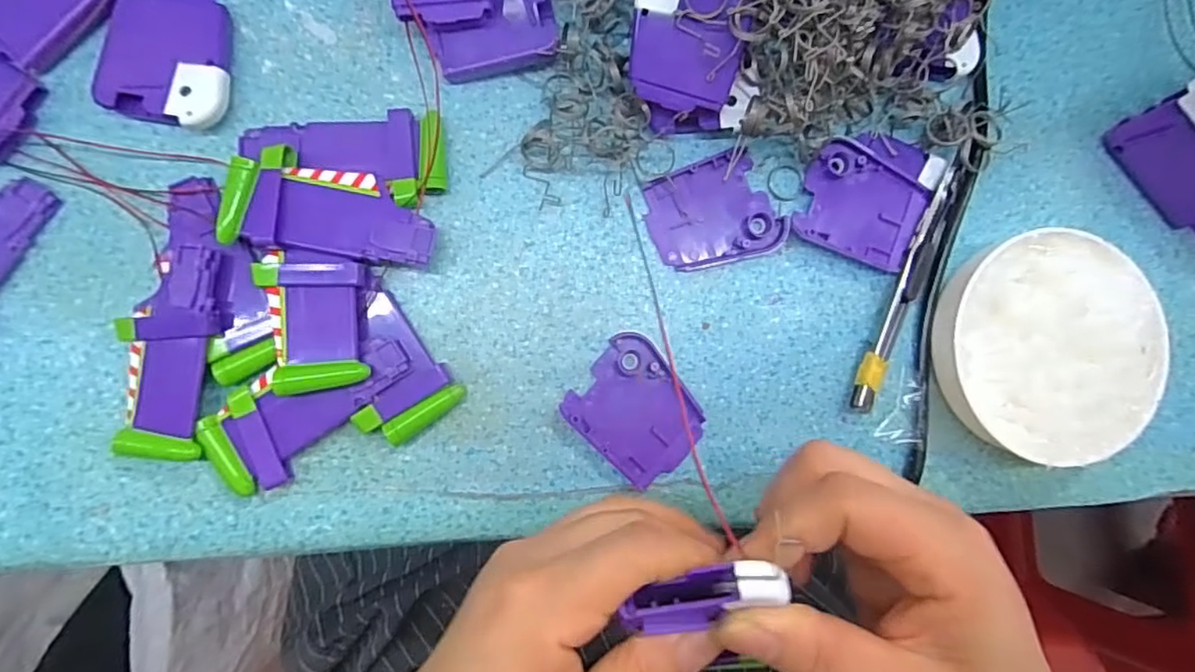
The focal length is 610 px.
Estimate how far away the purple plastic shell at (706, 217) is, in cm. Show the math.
Opposite edges: (649, 239), (766, 193)
Actual size ≈ 6.1 cm
Apparent size = √((766 - 649)² + (239 - 193)²) = 126 px
Distance from the camera = focal length × actual size / apparent size = 610 × 6.1 / 126 = 29.5 cm
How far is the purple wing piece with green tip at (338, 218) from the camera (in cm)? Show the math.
Opposite edges: (220, 198), (435, 229)
Actual size ≈ 9.7 cm
Apparent size = √((435 - 220)² + (229 - 198)²) = 217 px
Distance from the camera = focal length × actual size / apparent size = 610 × 9.7 / 217 = 27.3 cm
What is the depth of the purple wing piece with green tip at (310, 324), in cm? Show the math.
Opposite edges: (282, 253), (282, 395)
Actual size ≈ 6.1 cm
Apparent size = 395 - 253 = 142 px
Distance from the camera = focal length × actual size / apparent size = 610 × 6.1 / 142 = 26.2 cm
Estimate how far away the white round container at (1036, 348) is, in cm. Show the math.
Opposite edges: (1050, 227), (1050, 468)
Actual size ≈ 11.6 cm
Apparent size = 468 - 227 = 241 px
Distance from the camera = focal length × actual size / apparent size = 610 × 11.6 / 241 = 29.4 cm
